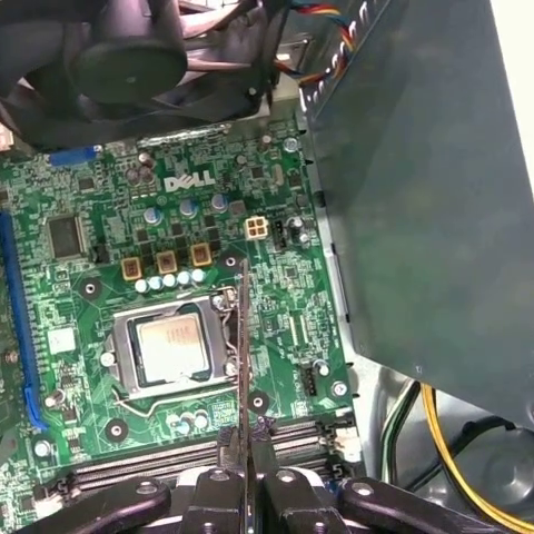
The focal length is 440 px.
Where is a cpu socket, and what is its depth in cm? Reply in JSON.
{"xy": [169, 345], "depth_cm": 22.7}
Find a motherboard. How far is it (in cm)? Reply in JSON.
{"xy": [73, 275], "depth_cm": 23.3}
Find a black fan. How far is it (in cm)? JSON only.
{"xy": [76, 72], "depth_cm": 13.1}
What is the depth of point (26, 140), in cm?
16.5
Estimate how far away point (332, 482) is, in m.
0.219
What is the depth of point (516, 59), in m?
0.096
